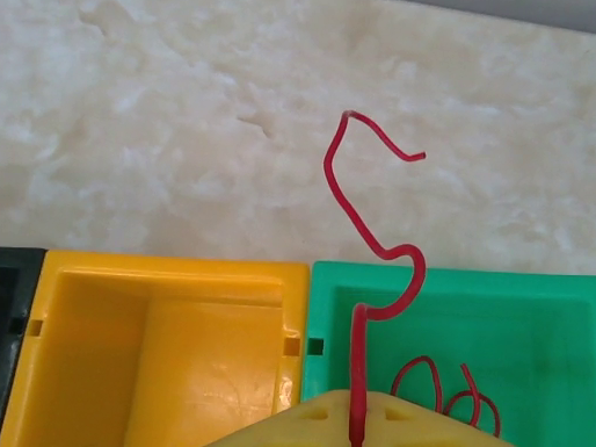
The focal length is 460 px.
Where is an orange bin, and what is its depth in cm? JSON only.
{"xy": [152, 357], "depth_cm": 26.1}
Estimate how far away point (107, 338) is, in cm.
23.0
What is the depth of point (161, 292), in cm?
23.2
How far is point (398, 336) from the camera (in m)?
0.25
